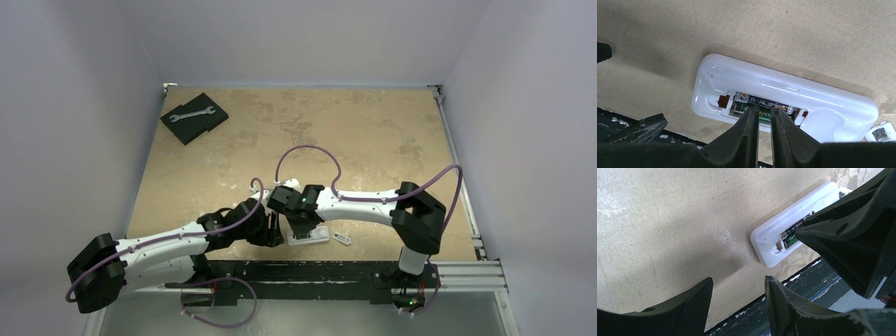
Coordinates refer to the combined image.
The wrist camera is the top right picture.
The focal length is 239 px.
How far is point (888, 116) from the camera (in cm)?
19.3
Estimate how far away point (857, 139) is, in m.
0.178
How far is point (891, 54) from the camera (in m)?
0.165
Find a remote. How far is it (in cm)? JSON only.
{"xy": [751, 77], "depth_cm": 14.9}
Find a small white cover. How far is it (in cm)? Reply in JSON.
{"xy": [882, 132], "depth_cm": 19.9}
